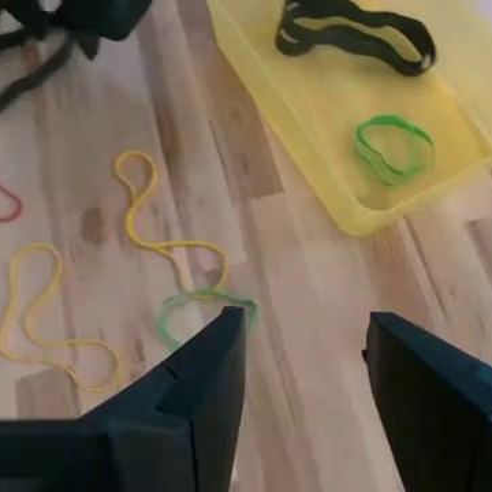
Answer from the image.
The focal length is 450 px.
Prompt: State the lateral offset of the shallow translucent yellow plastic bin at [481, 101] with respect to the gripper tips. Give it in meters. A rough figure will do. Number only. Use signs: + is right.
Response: 0.17

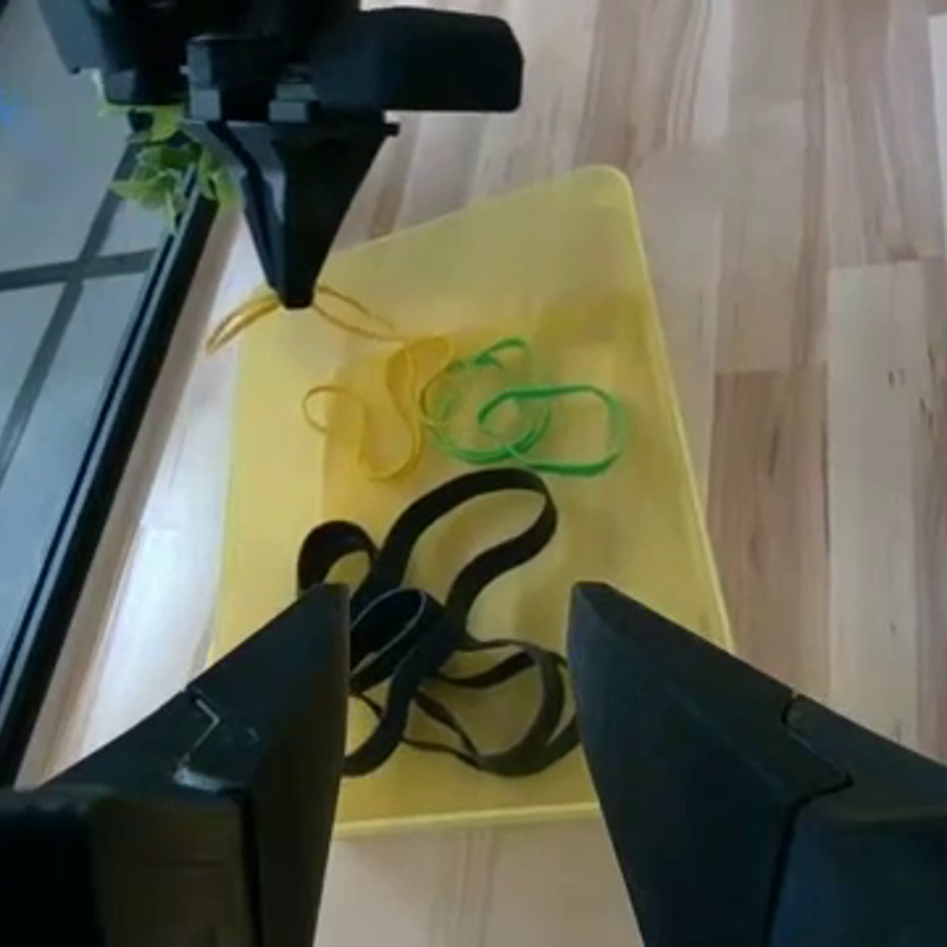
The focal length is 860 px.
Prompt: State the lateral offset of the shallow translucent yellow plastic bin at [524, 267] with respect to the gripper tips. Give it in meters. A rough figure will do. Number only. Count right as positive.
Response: 0.05

